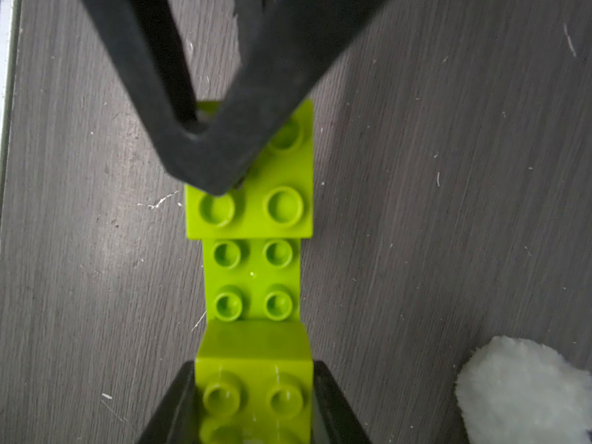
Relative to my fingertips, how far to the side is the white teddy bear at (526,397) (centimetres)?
That's 15.6 centimeters to the right.
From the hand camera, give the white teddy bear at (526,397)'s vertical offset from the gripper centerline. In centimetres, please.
You need 8.4 centimeters down.
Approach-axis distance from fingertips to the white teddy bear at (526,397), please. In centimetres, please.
It's 4.8 centimeters.
